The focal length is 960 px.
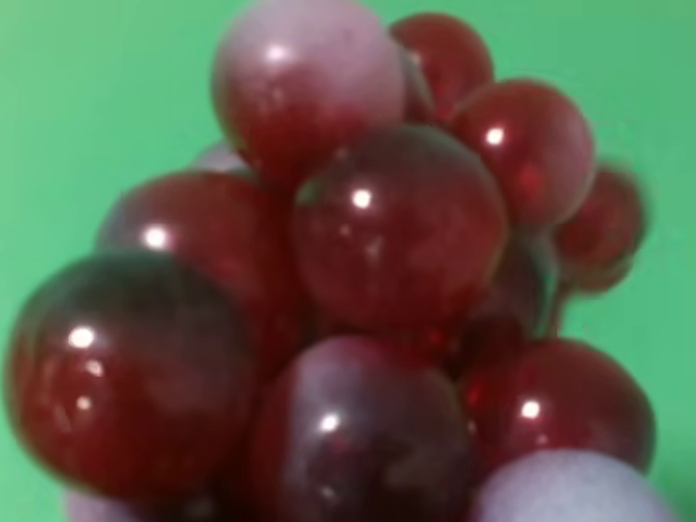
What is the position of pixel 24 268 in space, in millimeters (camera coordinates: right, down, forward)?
(-108, 3, 319)

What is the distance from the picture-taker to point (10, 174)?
1.083ft

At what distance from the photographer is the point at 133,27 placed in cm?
34.6

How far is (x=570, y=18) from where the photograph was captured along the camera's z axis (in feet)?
1.135

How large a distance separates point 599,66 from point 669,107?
0.091ft

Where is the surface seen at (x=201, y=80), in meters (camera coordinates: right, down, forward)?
(-0.051, -0.063, 0.338)

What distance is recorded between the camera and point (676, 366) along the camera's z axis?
308 mm

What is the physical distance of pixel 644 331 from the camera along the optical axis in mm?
311

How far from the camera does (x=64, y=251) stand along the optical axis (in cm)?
32.1

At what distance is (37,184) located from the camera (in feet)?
1.079

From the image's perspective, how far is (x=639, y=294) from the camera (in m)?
0.315

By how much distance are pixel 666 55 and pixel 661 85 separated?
0.012 meters

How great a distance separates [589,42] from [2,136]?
0.206m

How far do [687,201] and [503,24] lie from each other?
0.088 meters
